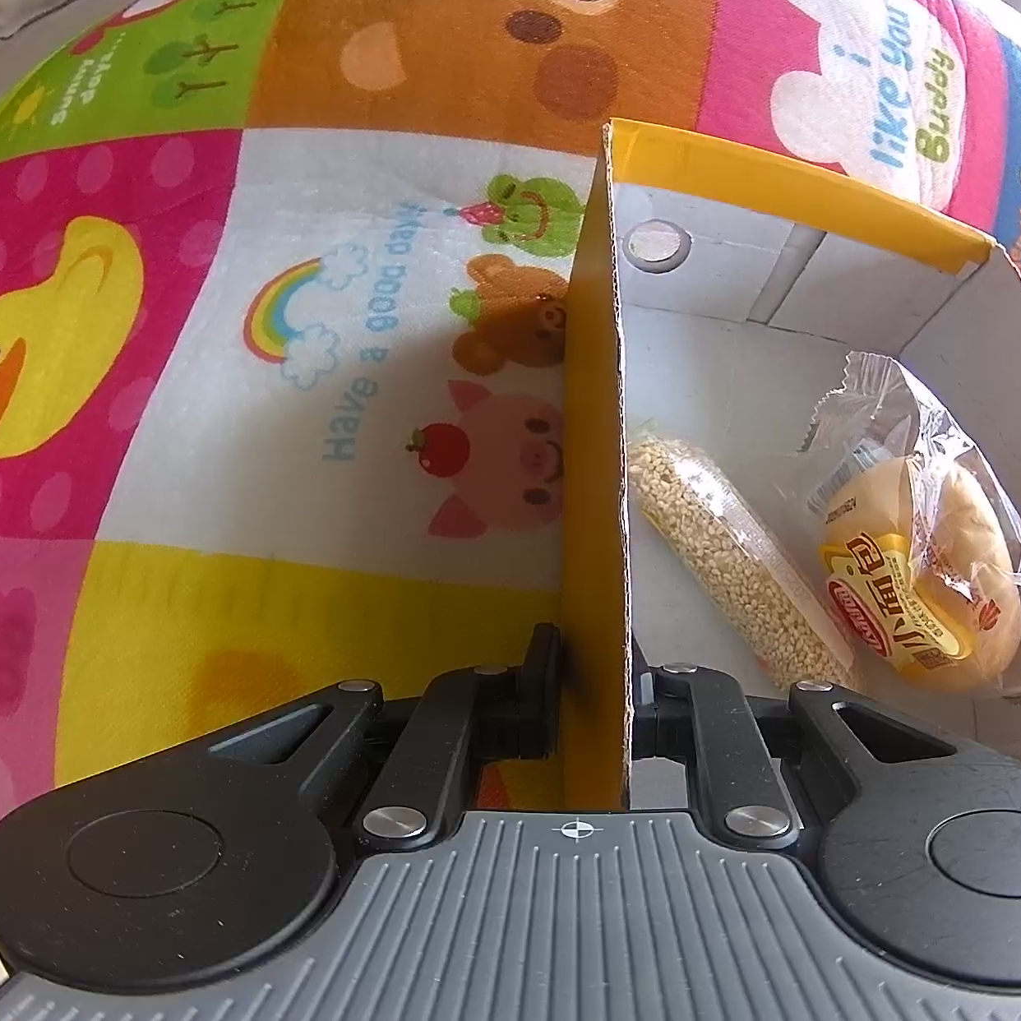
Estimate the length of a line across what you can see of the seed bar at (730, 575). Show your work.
Real size ≈ 2.4 cm
Edges: (707, 594), (773, 542)
Size in pixels = sqrt((773 - 707)^2 + (594 - 542)^2) = 84 px
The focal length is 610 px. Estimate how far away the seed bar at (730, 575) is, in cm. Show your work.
Distance from the camera = focal length * real size / size in pixels = 610 * 2.4 / 84 = 17.4 cm
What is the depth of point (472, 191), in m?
0.240
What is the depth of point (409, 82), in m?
0.214
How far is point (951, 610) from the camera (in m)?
0.129
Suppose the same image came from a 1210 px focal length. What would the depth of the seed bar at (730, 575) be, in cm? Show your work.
Distance from the camera = focal length * real size / size in pixels = 1210 * 2.4 / 84 = 34.6 cm
